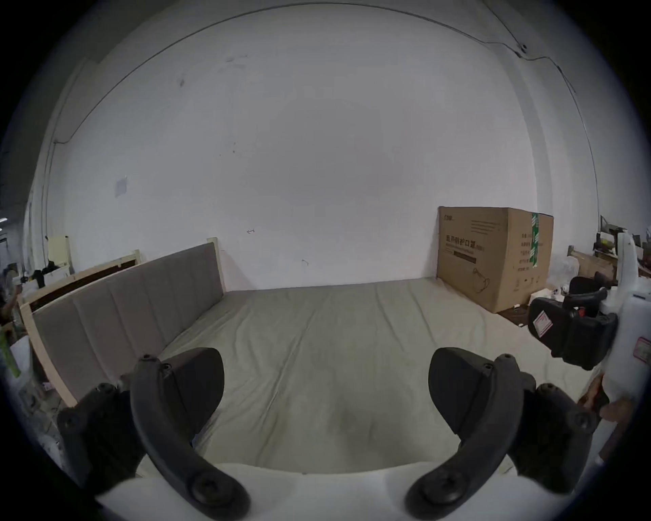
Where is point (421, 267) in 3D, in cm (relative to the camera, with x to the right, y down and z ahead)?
(67.1, 4.2, 124.3)

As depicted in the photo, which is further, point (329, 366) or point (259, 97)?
point (259, 97)

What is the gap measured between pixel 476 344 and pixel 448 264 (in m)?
0.710

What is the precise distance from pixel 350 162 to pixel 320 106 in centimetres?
44.3

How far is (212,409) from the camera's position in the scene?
6.1cm

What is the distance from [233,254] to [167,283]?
55.9 cm

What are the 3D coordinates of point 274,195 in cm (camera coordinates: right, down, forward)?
(-31.7, -40.6, 111.8)

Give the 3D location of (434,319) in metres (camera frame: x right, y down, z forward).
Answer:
(0.468, 0.251, 0.724)

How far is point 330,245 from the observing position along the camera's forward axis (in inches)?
47.07

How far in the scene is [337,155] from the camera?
1067 millimetres

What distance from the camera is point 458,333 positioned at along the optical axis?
598 millimetres

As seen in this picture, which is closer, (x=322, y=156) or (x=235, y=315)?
(x=235, y=315)

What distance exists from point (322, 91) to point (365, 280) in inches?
51.66

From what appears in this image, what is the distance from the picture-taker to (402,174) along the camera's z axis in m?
1.095

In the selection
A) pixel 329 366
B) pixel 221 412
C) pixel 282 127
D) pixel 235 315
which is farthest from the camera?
pixel 282 127

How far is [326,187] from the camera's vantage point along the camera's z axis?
111.5cm

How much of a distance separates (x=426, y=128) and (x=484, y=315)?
1213 mm

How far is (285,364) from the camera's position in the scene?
1.805 ft

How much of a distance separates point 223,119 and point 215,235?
0.833 meters

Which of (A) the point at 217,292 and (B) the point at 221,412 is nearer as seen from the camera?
(B) the point at 221,412

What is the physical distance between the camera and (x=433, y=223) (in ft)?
3.848

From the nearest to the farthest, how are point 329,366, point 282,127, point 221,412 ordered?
point 221,412
point 329,366
point 282,127

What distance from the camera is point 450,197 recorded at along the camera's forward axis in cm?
112.6
